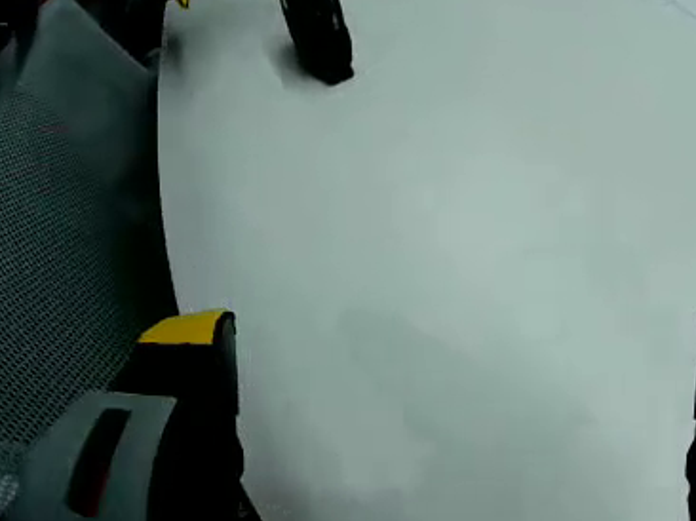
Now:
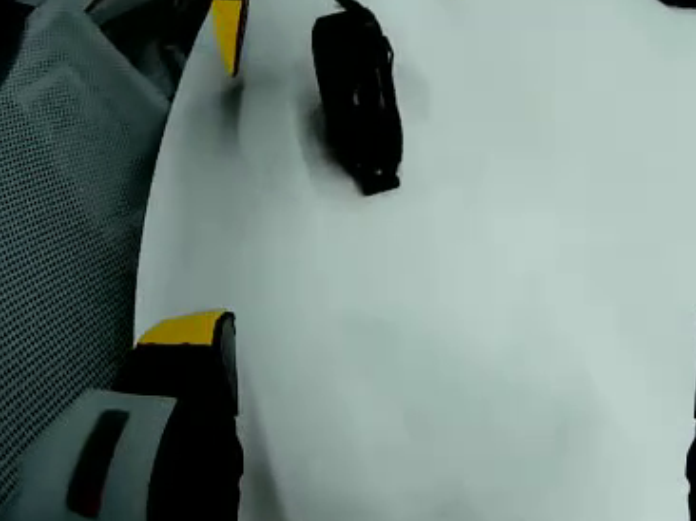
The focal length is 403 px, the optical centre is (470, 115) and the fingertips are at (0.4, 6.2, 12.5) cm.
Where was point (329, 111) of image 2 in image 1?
[298, 36]
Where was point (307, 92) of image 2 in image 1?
[272, 37]
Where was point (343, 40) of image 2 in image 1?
out of view
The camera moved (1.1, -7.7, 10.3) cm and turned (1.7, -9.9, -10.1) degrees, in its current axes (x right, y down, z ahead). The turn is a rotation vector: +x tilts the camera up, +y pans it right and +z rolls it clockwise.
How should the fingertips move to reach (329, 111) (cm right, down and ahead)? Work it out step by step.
Match in image 1: (298, 36)
Lens distortion: too large to triangulate
Estimated depth ≈ 25.5 cm
Right of the camera ≈ -9.2 cm
Down from the camera ≈ -0.3 cm
From the fingertips = (right, down, depth) - fingertips = (-9.2, -0.3, 25.5) - (0.4, 6.2, 12.5) = (-9.6, -6.5, 13.0) cm
Between the fingers? no
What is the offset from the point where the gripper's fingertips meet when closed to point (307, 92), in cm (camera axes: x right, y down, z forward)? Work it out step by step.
Match in image 1: (272, 37)
Lens distortion: too large to triangulate
Estimated depth ≈ 31.1 cm
Right of the camera ≈ -13.3 cm
Down from the camera ≈ -1.9 cm
From the fingertips = (right, down, depth) - fingertips = (-13.3, -1.9, 31.1) - (0.4, 6.2, 12.5) = (-13.7, -8.1, 18.6) cm
Between the fingers? no
